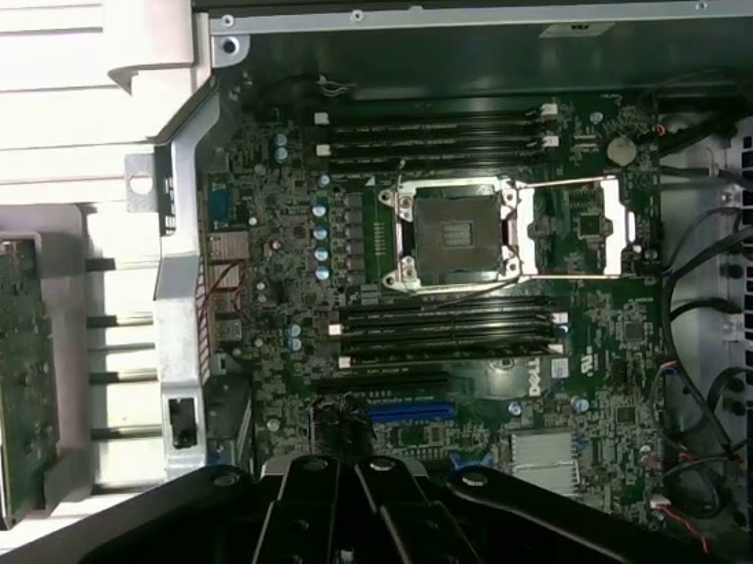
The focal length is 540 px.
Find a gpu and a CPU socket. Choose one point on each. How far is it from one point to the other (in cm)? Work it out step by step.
Gpu: pixel (21, 367), depth ≈ 31.3 cm
CPU socket: pixel (465, 236), depth ≈ 36.0 cm
Gap across the image ≈ 28.3 cm
Depth gap = 36.0 - 31.3 = 4.7 cm
Total distance = sqrt(gap across the image^2 + depth gap^2) = sqrt(28.3^2 + 4.7^2) = 28.7 cm
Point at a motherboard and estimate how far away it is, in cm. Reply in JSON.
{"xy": [451, 341], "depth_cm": 36.3}
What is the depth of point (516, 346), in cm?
36.2
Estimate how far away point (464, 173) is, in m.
0.359
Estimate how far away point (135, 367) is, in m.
0.378
